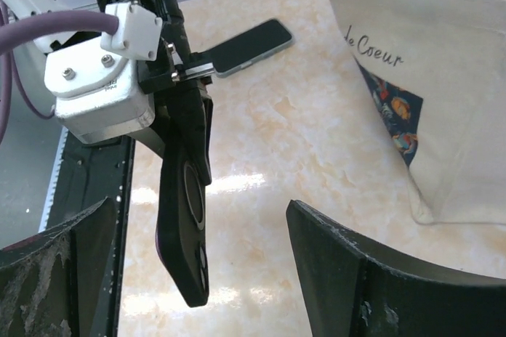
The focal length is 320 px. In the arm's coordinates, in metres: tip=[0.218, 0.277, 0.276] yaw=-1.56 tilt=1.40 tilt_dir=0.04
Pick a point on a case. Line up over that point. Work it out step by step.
Case: at (185, 206)
Where the gripper would land: (243, 291)
Offset right in the picture ≈ -0.021 m
Offset up in the picture ≈ 0.023 m
Picture right, in the arm's axes = (cos(yaw), sin(yaw)) = (cos(-1.56), sin(-1.56)) = (0.011, -1.000)
Picture up, in the arm's axes = (-sin(yaw), cos(yaw)) = (1.000, 0.011)
Move = offset right × picture right + offset up × picture up = -0.021 × (0.011, -1.000) + 0.023 × (1.000, 0.011) = (0.023, 0.021) m
Goal = tip + move = (0.218, 0.277) + (0.023, 0.021) = (0.241, 0.298) m
Distance to move = √(0.023² + 0.021²) = 0.031 m
Lined up before moving (within 0.02 m)? 0.031 ≥ 0.02, so no
